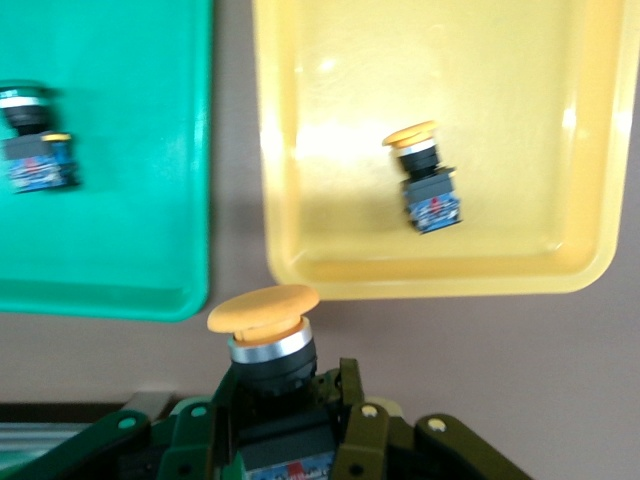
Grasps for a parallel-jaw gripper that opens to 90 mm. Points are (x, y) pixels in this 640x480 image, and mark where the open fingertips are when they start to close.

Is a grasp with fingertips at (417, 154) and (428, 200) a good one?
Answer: No

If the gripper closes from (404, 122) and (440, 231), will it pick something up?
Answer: Yes

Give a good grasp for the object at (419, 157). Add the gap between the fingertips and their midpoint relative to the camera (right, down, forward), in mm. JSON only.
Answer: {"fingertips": [[385, 190], [462, 165]], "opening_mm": 62, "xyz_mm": [79, -50, 302]}

